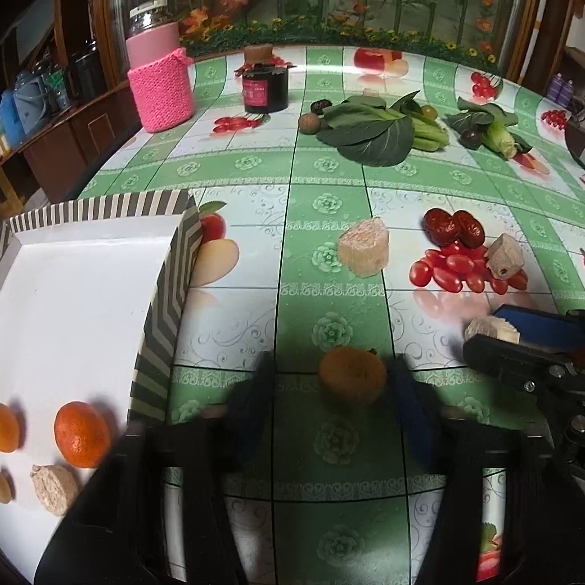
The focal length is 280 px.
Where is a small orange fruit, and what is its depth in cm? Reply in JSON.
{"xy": [352, 375], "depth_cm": 10.3}
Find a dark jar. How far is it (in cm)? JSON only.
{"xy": [266, 88], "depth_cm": 24.8}
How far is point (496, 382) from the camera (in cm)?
12.6
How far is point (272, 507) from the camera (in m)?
0.09
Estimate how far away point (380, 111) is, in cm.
22.6
